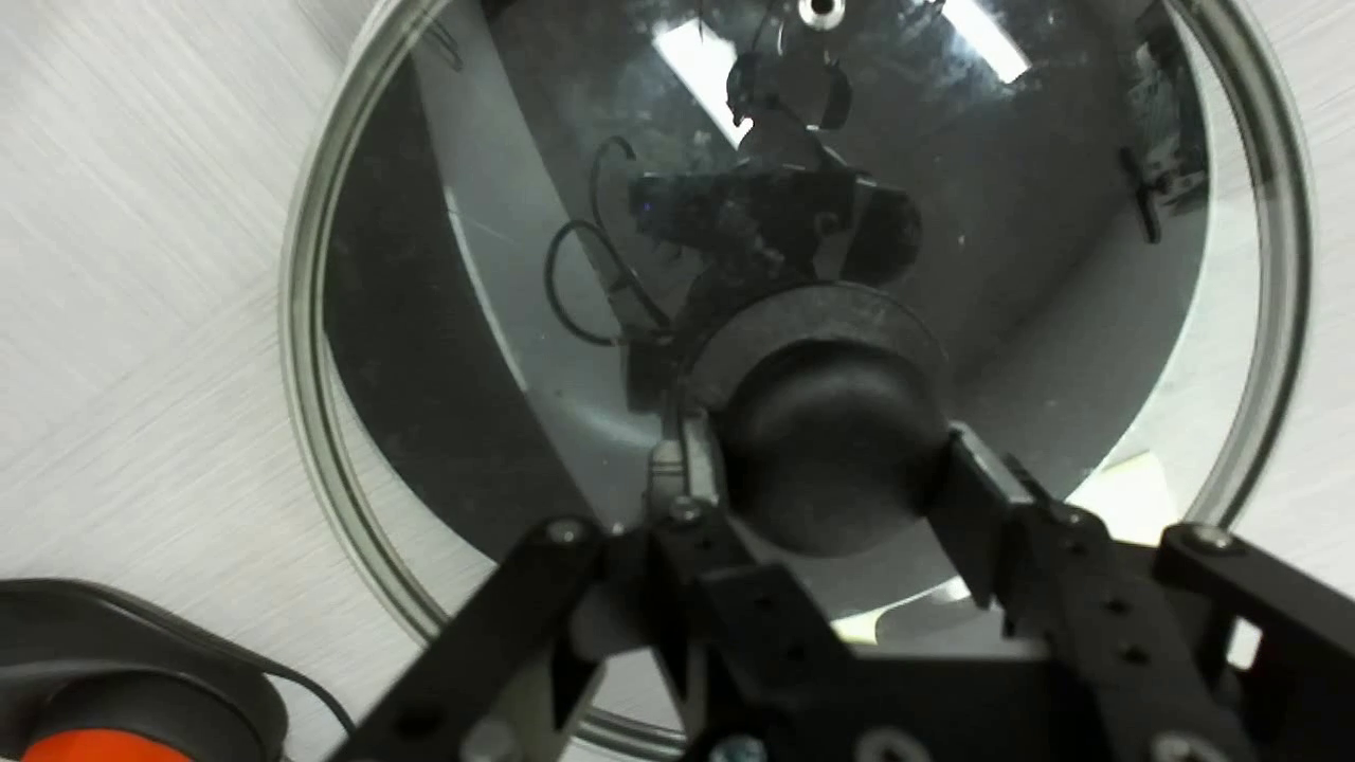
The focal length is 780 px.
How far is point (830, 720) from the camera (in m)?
0.077
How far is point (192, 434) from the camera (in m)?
0.364
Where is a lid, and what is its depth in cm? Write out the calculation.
Position in the image: (642, 188)
Edges: (284, 318), (1302, 318)
Span in pixels = 1302 - 284 = 1018 px
Real span ≈ 25.6 cm
Depth = focal length · real span / span in pixels = 780 · 25.6 / 1018 = 19.6 cm
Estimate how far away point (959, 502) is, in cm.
15.2
